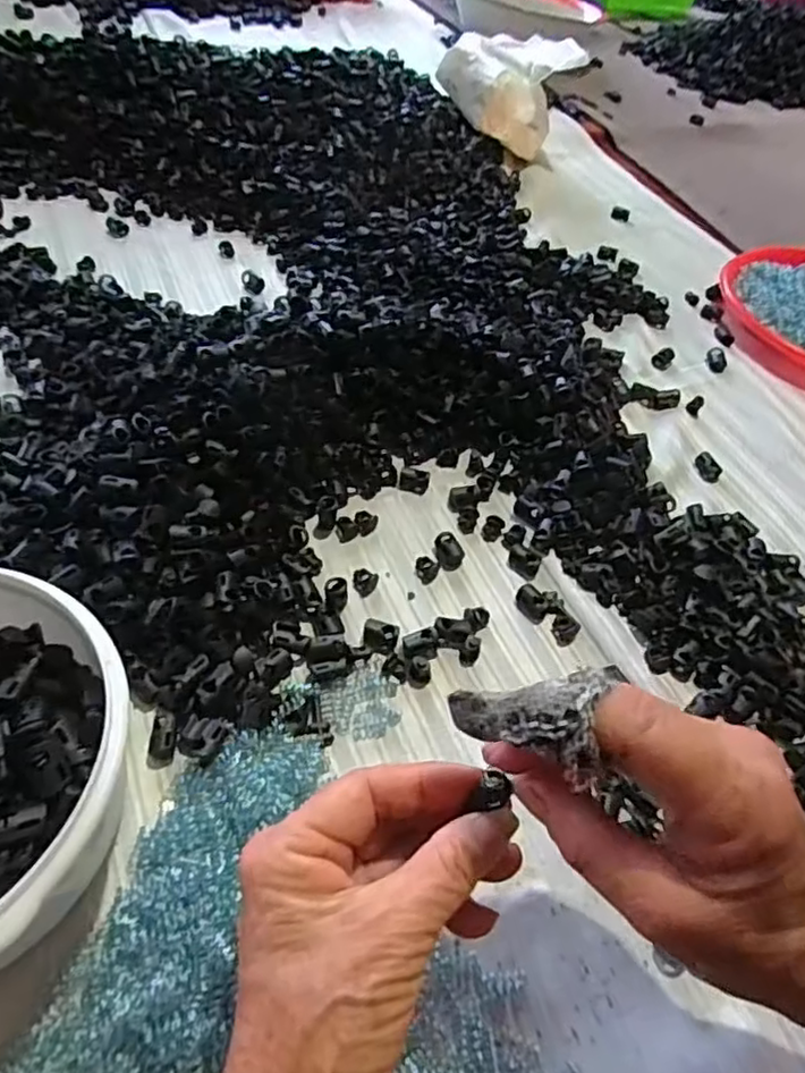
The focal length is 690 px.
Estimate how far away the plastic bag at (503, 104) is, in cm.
81.3
